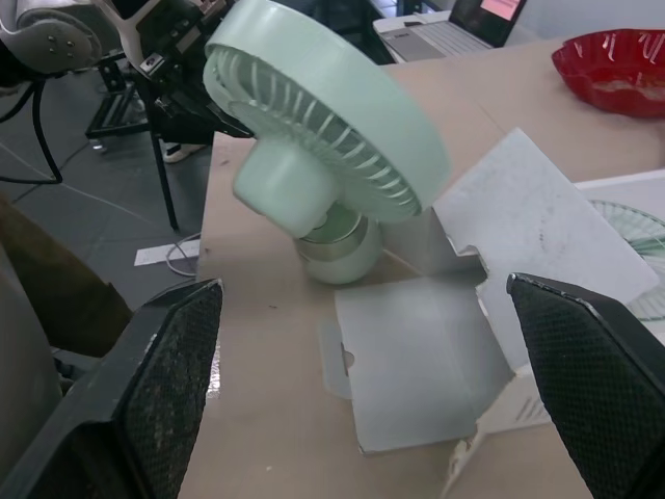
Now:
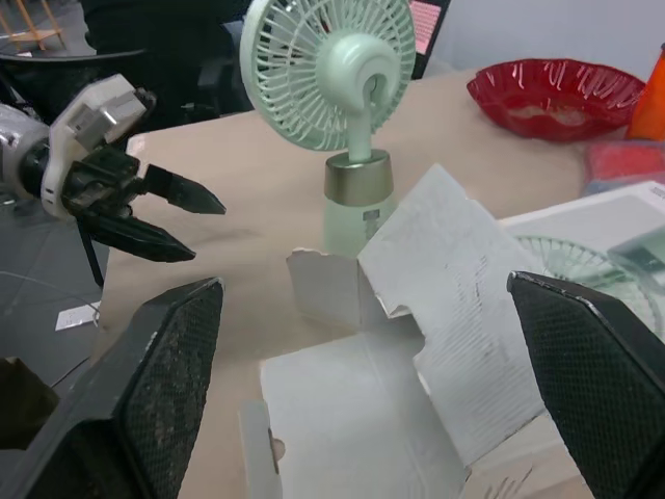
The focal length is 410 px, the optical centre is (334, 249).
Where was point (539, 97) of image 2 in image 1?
[629, 71]
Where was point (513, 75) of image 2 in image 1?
[604, 46]
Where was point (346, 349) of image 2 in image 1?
[412, 289]
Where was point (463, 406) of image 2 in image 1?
[518, 327]
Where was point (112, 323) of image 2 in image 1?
[213, 247]
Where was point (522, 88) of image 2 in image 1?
[611, 61]
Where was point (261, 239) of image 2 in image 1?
hidden
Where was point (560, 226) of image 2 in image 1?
[628, 194]
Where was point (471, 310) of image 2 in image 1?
[533, 251]
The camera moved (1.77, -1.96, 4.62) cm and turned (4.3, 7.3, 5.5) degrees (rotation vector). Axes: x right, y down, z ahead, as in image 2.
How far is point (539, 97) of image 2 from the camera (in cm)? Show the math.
In image 1: (629, 71)
Lens distortion: small
Without the rotation = (629, 71) rotated by (-4.3, -7.3, -5.5) degrees = (534, 96)
Parallax in x = 534 - 539 = -5 px, too small to triangulate
Depth: about 61.9 cm
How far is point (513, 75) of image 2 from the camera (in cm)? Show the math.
In image 1: (604, 46)
Lens distortion: small
Without the rotation = (604, 46) rotated by (-4.3, -7.3, -5.5) degrees = (511, 75)
Parallax in x = 511 - 513 = -2 px, too small to triangulate
Depth: about 62.3 cm
